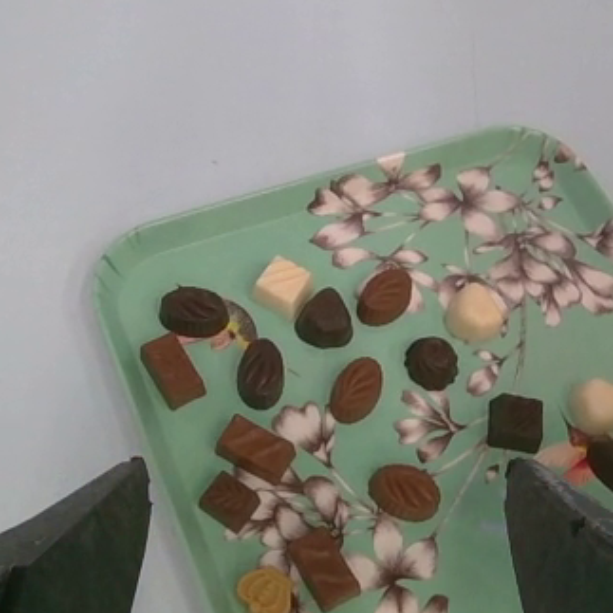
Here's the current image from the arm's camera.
1. Can I get the width of the dark heart-shaped chocolate near (321,325)?
Approximately 2.8cm.
2. Please identify which of the dark heart-shaped chocolate near (321,325) and the flowery green tray is nearest the camera.
The dark heart-shaped chocolate.
